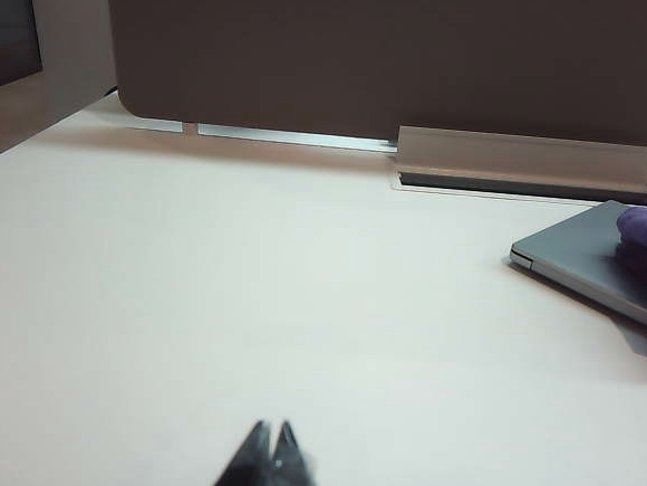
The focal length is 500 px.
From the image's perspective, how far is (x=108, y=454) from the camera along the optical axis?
11.06 inches

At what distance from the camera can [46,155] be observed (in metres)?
0.690

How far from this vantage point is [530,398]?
34.4 centimetres

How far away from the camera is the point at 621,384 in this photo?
14.33 inches

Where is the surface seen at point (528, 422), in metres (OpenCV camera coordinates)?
(0.130, 0.114, 0.325)

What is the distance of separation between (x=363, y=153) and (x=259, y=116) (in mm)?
174

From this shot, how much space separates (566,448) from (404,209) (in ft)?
1.175

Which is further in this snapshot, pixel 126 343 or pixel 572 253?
pixel 572 253

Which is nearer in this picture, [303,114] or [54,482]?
[54,482]

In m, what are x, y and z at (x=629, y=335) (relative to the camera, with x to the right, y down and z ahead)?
(0.251, 0.076, 0.418)

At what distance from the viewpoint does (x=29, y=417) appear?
29.9 cm

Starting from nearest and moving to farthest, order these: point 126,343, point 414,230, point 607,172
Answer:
1. point 126,343
2. point 414,230
3. point 607,172

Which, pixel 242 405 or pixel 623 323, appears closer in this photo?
pixel 242 405

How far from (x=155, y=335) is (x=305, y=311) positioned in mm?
116

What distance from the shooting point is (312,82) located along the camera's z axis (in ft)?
2.469

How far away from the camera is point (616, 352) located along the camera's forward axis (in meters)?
0.396

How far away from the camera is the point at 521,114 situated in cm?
76.2

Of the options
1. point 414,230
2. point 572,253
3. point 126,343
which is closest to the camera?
point 126,343

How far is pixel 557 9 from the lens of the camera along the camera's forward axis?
681 mm

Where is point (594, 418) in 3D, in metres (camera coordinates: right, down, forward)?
(0.176, 0.114, 0.332)

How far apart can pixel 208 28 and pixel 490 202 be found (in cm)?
46.0

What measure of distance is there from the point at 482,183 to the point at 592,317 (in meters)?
0.328

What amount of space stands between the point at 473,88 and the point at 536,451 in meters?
0.571
